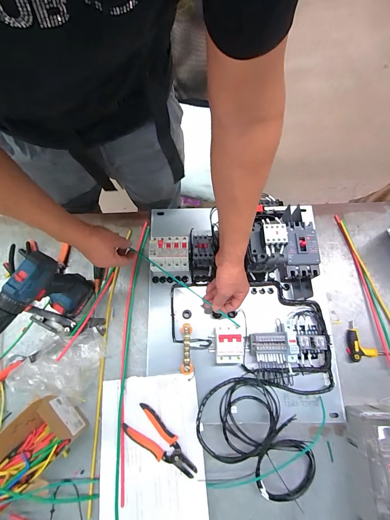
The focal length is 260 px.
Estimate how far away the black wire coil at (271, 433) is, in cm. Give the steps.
Edge pixels: (205, 395), (314, 478)
Real size across the view ≈ 27.3 cm
Size in the image = √((314 - 205)² + (478 - 395)²) = 137 px
Distance = focal length × real size / size in the image = 260 × 27.3 / 137 = 51.8 cm
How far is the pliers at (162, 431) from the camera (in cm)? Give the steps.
Edge pixels: (125, 423), (190, 478)
Real size across the view ≈ 17.6 cm
Size in the image = √((190 - 125)² + (478 - 423)²) = 85 px
Distance = focal length × real size / size in the image = 260 × 17.6 / 85 = 53.8 cm
